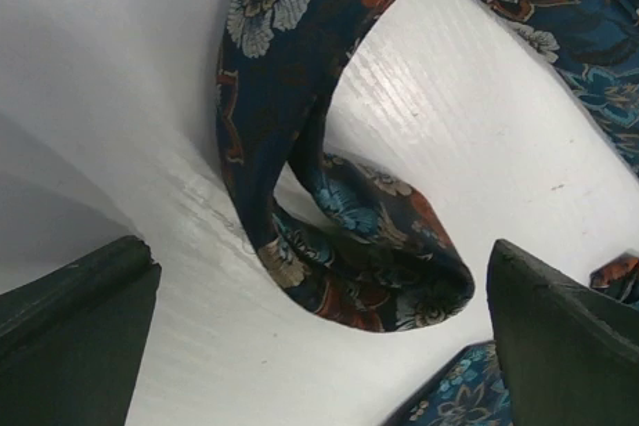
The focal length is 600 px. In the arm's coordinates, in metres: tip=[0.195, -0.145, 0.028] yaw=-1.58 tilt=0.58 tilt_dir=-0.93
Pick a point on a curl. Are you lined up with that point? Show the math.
Curl: pixel (320, 255)
Where the gripper would land: (310, 239)
Offset right in the image ≈ 0.003 m
Offset up in the image ≈ -0.006 m
Image right, in the arm's axes = (cos(yaw), sin(yaw)) = (cos(-1.58), sin(-1.58)) = (-0.009, -1.000)
Image up, in the arm's axes = (-sin(yaw), cos(yaw)) = (1.000, -0.009)
Move = offset right * image right + offset up * image up = 0.003 * (-0.009, -1.000) + (-0.006) * (1.000, -0.009) = (-0.006, -0.003) m
New position = tip + move = (0.195, -0.145) + (-0.006, -0.003) = (0.189, -0.148) m
Distance to move = sqrt((-0.006)^2 + (-0.003)^2) = 0.007 m
Lined up (within 0.02 m)? 0.007 < 0.02, so yes
